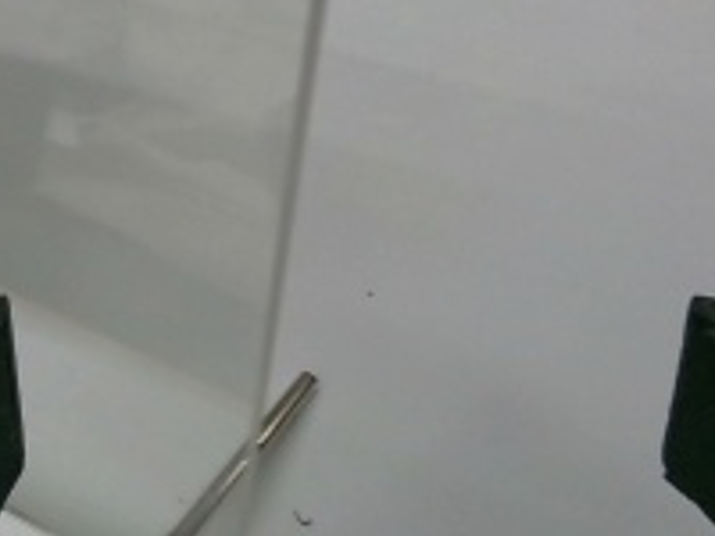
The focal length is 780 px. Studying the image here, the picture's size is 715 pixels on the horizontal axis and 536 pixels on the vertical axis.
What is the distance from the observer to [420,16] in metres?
0.372

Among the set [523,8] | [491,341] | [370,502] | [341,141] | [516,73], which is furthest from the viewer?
[523,8]

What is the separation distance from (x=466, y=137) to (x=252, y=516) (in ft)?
0.573

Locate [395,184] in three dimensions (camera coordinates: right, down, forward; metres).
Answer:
(0.012, -0.030, 0.278)

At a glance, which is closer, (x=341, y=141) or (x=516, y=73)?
(x=341, y=141)

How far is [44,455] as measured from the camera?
185 millimetres

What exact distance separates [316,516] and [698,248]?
0.160 metres

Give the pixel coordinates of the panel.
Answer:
(109, 123)

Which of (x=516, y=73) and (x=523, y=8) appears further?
(x=523, y=8)

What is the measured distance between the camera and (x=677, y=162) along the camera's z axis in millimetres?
300

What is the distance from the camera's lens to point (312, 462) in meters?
0.193

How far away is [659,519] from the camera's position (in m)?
0.191

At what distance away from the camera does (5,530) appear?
17.1 centimetres

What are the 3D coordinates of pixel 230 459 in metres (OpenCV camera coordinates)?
(-0.032, 0.048, 0.191)

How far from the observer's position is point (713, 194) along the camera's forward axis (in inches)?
11.33

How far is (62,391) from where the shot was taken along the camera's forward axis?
7.86 inches

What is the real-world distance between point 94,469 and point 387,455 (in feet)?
0.239

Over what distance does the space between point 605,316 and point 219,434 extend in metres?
0.120
